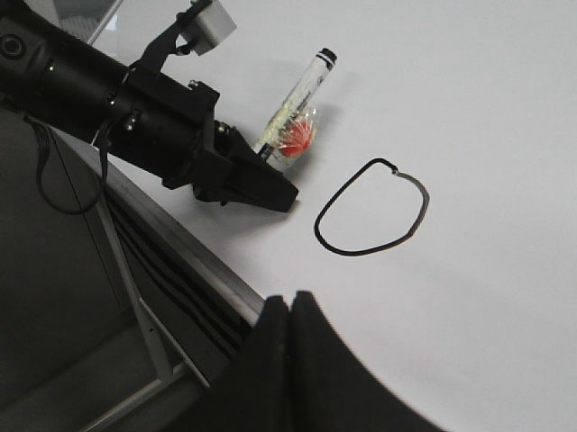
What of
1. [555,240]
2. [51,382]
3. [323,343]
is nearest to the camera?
[323,343]

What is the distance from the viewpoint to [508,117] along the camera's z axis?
292 mm

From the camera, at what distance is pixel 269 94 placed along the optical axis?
0.42 m

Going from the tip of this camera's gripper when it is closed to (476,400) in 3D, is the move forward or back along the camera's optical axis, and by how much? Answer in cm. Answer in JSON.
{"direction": "forward", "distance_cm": 12.7}

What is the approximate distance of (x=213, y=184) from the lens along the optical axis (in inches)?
11.33

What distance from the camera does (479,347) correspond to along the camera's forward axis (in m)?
0.25

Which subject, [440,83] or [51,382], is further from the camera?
[51,382]

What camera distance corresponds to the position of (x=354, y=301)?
0.30m

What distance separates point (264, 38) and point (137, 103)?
222 mm

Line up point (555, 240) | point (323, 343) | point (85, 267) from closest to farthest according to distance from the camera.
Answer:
point (323, 343), point (555, 240), point (85, 267)

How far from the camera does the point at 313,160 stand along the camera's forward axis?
36.1cm

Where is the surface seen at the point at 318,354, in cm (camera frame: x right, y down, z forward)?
(0.5, 2.8, 8.3)

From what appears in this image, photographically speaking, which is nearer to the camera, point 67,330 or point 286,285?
point 286,285

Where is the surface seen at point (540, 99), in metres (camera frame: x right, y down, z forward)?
(0.159, -0.069, 0.286)

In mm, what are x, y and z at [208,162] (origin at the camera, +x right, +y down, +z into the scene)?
(-52, -27, 272)

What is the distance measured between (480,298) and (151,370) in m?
1.16

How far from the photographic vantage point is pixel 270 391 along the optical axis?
7.1 centimetres

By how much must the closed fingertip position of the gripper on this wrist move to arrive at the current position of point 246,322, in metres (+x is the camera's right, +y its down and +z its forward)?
(-0.035, 0.056, 0.217)

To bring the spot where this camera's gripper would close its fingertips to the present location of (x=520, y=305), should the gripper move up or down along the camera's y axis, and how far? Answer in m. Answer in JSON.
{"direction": "down", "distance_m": 0.024}

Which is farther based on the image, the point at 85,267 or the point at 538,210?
the point at 85,267

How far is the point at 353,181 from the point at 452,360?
0.462 feet

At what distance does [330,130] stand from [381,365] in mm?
186

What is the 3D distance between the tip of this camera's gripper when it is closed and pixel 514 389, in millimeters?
180

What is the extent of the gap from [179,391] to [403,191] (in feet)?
3.48

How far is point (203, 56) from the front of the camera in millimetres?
498

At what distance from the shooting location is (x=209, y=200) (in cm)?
32.6

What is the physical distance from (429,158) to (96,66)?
223 mm
